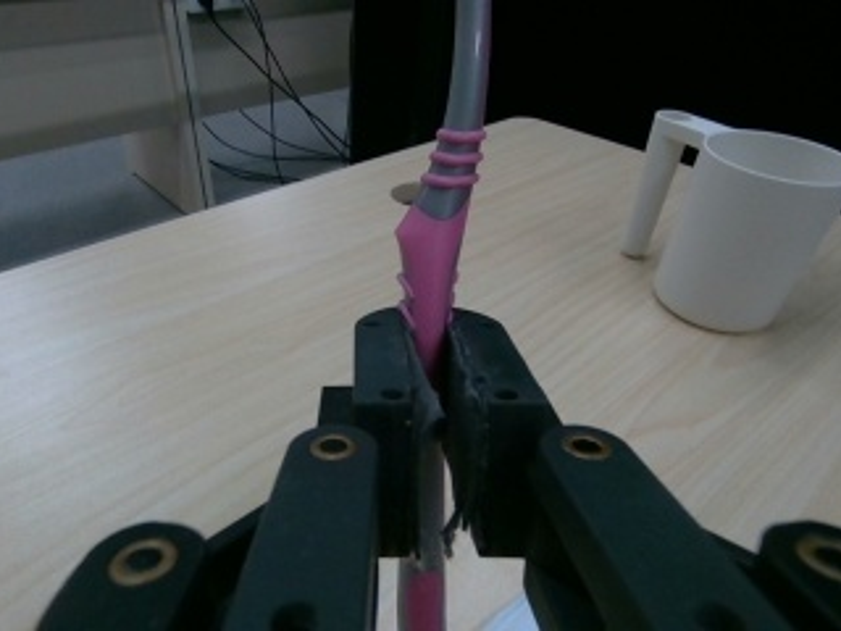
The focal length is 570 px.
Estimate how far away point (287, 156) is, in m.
2.10
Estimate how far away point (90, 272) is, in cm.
36.8
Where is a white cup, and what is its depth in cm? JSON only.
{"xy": [773, 182], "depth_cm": 27.8}
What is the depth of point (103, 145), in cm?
222.6
